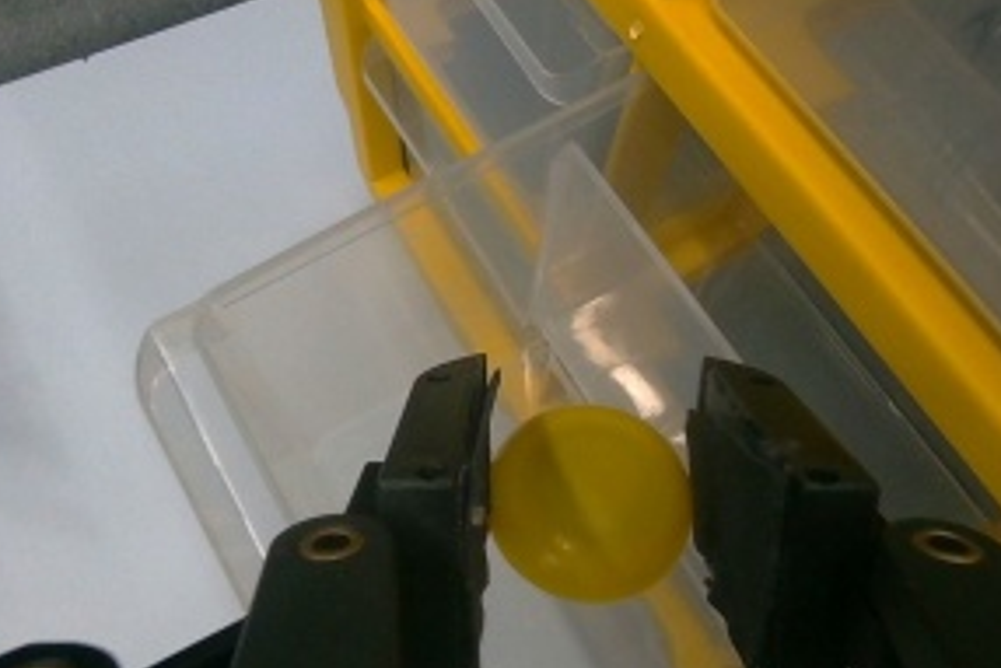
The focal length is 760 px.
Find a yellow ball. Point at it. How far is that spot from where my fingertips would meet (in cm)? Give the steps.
Where the fingertips would meet: pixel (576, 439), depth ≈ 11.2 cm
Yellow ball: pixel (593, 505), depth ≈ 8.5 cm
Forward = object depth − fingertip depth = 8.5 − 11.2 = -2.7 cm
Right of the fingertips ≈ 0.0 cm
Down from the fingertips ≈ 0.5 cm
Distance = √(forward² + right² + down²) = √((-2.7)² + 0.0² + 0.5²) = 2.7 cm
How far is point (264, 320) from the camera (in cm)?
11.7
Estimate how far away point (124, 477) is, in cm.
29.6
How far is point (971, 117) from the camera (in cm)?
9.4
